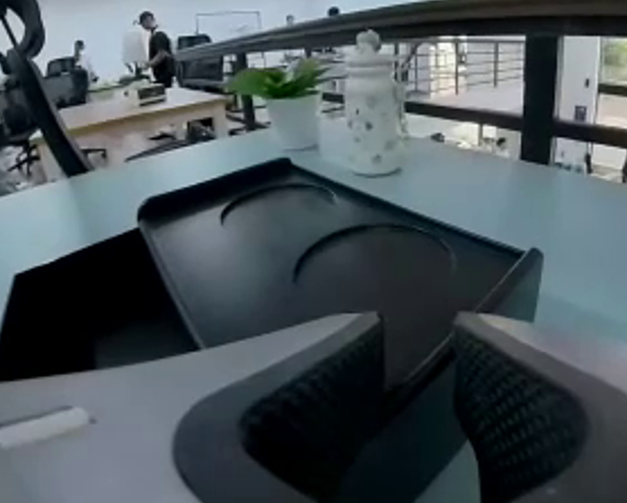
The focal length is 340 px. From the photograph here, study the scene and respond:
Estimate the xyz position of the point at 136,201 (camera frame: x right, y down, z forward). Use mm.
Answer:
(-263, -60, 504)

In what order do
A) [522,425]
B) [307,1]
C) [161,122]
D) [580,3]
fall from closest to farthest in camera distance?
[522,425] < [580,3] < [161,122] < [307,1]

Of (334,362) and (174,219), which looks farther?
(174,219)

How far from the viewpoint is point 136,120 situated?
4.262ft

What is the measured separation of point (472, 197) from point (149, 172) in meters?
0.553

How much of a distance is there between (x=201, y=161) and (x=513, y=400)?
652mm

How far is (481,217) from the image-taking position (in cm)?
33.7

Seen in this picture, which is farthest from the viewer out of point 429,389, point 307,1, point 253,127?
point 307,1

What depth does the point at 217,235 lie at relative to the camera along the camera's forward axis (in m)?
0.234

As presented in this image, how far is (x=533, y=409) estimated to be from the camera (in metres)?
0.070

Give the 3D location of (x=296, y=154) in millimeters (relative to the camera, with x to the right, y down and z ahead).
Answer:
(-35, -169, 603)

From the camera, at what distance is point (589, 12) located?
29.9 centimetres

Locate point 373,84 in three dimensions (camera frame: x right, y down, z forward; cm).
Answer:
(7.0, -21.1, 39.5)

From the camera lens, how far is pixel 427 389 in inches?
4.58

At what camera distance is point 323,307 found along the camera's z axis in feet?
0.548

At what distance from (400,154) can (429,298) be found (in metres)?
0.344

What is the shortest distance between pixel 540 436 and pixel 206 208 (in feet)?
0.827

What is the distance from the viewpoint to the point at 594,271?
0.750 ft

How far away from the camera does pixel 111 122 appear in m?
1.257

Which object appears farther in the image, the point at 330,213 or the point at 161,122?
the point at 161,122

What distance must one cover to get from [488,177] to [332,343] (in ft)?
1.352

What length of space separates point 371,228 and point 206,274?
0.098 metres

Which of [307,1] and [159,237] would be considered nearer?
[159,237]
